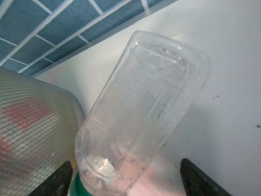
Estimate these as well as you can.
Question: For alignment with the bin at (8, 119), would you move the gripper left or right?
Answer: Left.

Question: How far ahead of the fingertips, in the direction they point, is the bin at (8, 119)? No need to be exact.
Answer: Approximately 1 cm.

